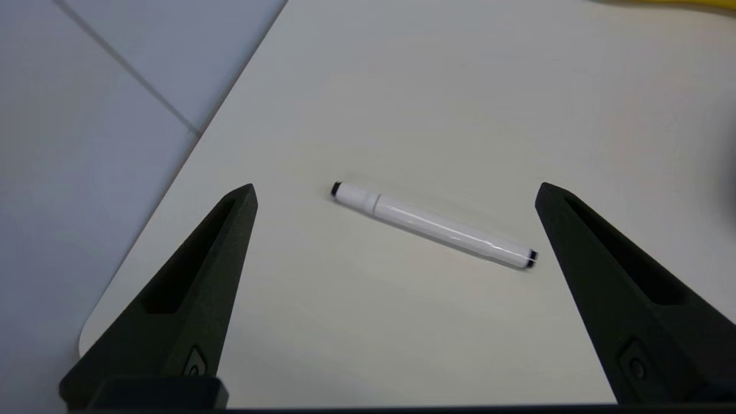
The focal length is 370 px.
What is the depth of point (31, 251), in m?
0.244
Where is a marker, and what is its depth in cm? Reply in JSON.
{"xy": [374, 204], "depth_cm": 29.0}
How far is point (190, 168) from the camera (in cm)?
32.2
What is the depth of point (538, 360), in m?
0.241
